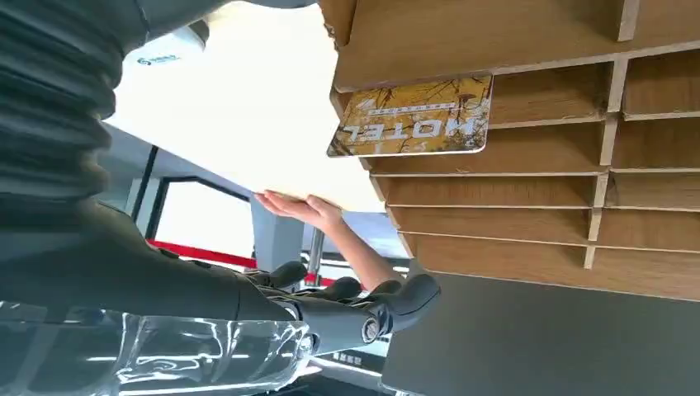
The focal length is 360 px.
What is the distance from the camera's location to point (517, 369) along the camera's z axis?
26.7cm

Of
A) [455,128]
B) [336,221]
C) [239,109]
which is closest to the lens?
[455,128]

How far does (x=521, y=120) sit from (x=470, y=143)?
0.044 meters

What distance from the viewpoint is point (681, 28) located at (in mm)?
99

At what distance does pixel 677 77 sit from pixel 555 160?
45 mm

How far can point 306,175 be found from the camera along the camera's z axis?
0.540 m

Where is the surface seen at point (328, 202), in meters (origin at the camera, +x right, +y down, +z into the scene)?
(-0.042, 0.003, 0.686)

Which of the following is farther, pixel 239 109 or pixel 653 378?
pixel 239 109

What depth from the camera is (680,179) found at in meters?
0.146

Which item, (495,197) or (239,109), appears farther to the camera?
(239,109)

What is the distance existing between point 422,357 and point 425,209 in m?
0.150

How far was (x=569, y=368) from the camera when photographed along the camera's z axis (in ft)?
0.840

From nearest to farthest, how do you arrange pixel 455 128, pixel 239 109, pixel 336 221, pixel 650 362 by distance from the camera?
pixel 455 128, pixel 650 362, pixel 239 109, pixel 336 221

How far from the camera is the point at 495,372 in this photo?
0.270 metres

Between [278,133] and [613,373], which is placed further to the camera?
[278,133]

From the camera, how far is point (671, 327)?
9.94 inches

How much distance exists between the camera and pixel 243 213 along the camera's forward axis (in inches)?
148.87

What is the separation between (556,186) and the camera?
167 mm

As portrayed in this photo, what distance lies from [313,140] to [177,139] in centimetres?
19.5

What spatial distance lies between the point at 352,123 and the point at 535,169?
0.266ft

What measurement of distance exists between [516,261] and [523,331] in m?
0.105

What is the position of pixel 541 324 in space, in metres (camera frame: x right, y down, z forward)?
(0.150, 0.097, 0.278)

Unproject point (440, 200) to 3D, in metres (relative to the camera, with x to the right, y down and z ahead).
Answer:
(0.048, 0.000, 0.191)
